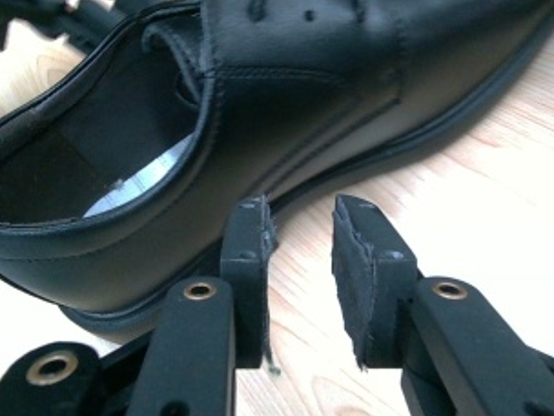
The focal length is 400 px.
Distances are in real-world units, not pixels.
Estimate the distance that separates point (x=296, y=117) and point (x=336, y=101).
Around 1.6 centimetres.

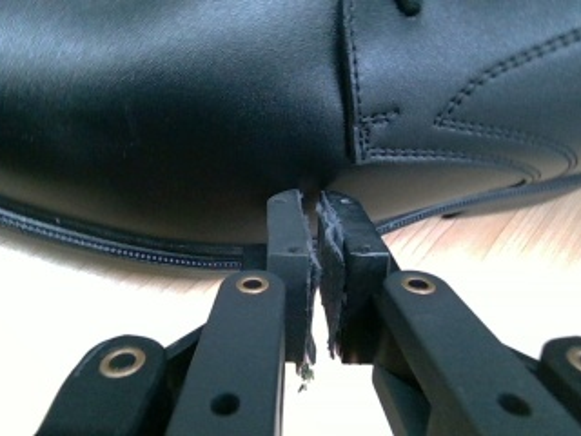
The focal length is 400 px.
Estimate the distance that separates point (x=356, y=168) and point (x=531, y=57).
Around 4.7 centimetres.

